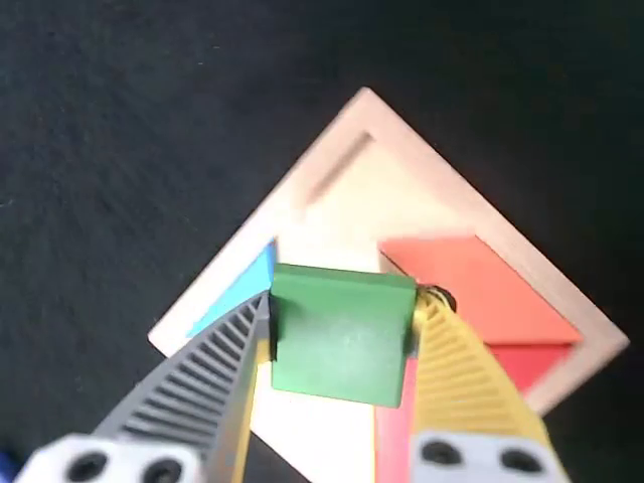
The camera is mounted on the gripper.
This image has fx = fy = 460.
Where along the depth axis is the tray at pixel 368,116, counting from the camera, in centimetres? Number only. 14.4
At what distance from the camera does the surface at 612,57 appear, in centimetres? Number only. 14.0
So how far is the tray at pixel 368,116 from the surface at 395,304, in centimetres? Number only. 6.1
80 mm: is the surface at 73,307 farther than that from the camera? Yes.
